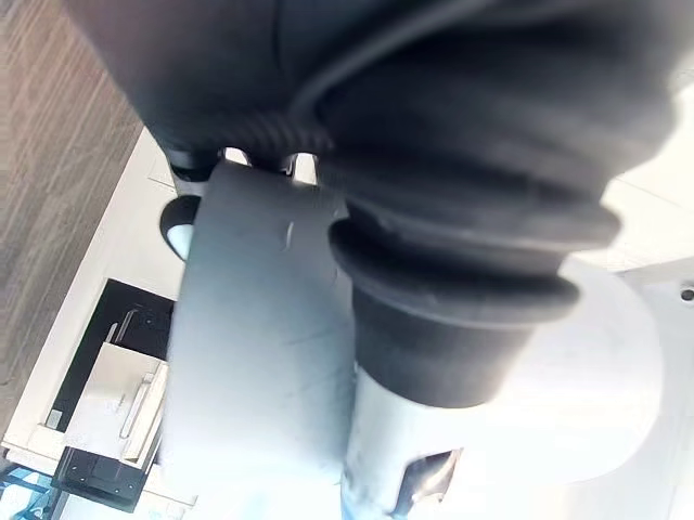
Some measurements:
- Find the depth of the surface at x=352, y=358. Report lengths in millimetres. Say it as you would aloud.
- Eighty-four millimetres.
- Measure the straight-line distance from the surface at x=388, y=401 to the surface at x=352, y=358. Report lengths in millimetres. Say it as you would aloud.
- Seventeen millimetres.
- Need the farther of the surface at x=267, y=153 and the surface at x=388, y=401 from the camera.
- The surface at x=267, y=153.
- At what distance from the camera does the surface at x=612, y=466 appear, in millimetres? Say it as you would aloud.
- One hundred eight millimetres.
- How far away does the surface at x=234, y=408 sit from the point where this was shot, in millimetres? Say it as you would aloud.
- Eighty millimetres.
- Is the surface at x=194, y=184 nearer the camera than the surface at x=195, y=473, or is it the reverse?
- The surface at x=195, y=473.
